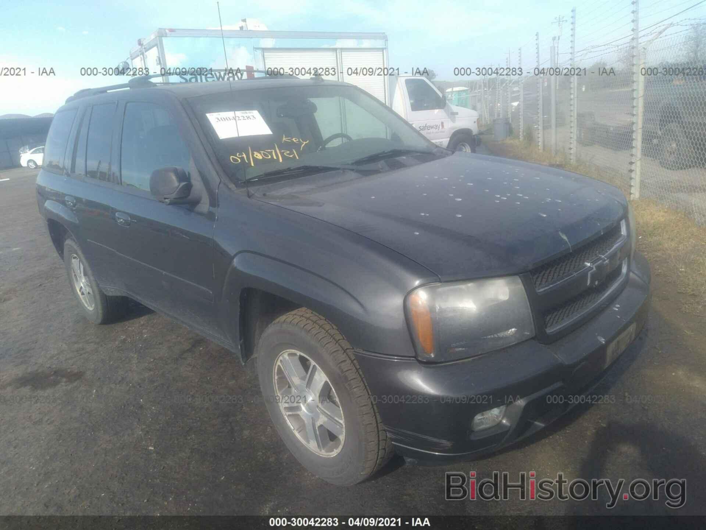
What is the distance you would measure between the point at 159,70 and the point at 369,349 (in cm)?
921

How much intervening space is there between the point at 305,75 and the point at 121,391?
27.8 ft

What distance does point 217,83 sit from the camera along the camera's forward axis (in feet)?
11.1

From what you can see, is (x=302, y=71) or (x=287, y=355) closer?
(x=287, y=355)

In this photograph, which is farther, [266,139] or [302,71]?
[302,71]

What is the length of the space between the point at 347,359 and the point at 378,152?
1.65 meters

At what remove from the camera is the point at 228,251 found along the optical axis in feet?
8.27

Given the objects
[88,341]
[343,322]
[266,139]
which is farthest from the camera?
[88,341]

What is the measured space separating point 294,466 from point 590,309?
1.59 m

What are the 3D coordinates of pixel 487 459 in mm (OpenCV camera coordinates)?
(643, 925, 2488)

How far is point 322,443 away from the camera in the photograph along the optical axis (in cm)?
242

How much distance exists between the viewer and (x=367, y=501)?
230cm

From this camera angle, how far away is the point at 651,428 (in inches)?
101

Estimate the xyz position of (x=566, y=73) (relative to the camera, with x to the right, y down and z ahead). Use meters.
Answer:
(3.93, -3.52, 9.58)

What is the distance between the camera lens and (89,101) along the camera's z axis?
3932 millimetres

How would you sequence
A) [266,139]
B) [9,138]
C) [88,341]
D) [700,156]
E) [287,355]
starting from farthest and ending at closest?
[9,138] > [700,156] > [88,341] > [266,139] > [287,355]

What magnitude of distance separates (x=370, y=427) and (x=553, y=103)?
10133mm

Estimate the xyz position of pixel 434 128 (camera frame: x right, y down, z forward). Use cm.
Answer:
(174, -291, 1114)

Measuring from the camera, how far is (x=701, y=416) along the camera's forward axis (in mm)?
2598

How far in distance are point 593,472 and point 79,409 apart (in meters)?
2.95

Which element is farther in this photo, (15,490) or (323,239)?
(15,490)

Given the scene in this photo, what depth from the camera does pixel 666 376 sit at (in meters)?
2.97

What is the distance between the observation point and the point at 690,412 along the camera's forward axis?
8.65 feet
